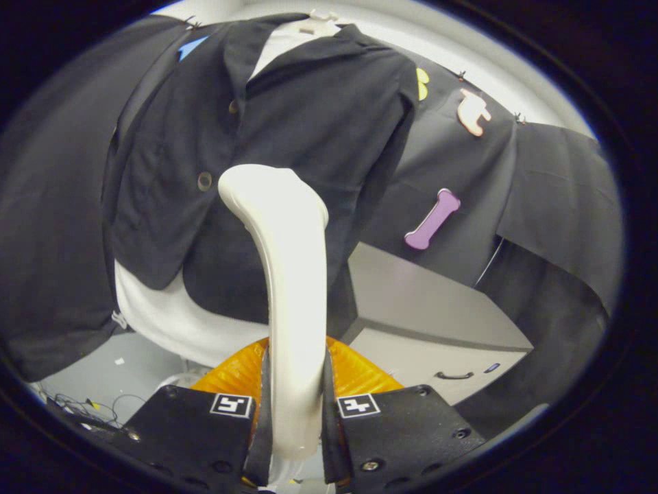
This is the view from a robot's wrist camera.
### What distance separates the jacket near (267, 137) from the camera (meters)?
0.235

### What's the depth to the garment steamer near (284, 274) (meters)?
0.117

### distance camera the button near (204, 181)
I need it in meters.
0.231

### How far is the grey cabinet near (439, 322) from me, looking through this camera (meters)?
0.296

